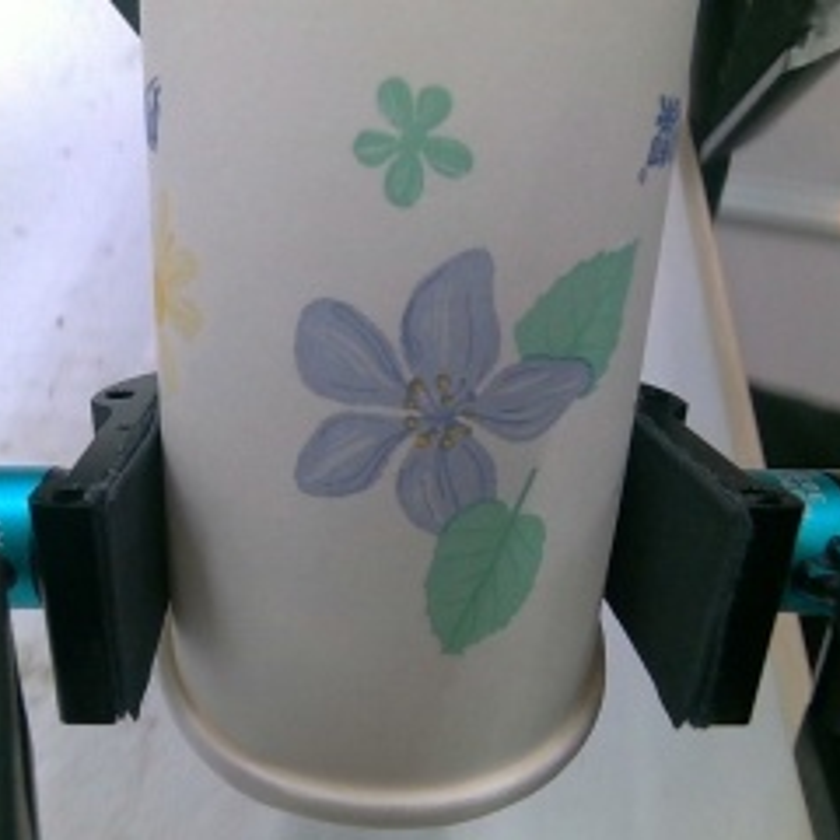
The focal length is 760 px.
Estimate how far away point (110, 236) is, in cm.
25.8
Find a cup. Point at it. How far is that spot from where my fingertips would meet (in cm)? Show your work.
Where the fingertips would meet: at (376, 470), depth: about 11.4 cm
Cup: at (390, 260), depth: about 6.6 cm
Ahead = object depth - fingertip depth = 6.6 - 11.4 = -4.8 cm
Right of the fingertips: about -0.3 cm
Down from the fingertips: about -2.1 cm
Straight-line distance = sqrt(ahead^2 + right^2 + down^2) = sqrt((-4.8)^2 + (-0.3)^2 + (-2.1)^2) = 5.2 cm
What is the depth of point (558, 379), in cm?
7.2
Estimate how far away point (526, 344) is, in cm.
7.0
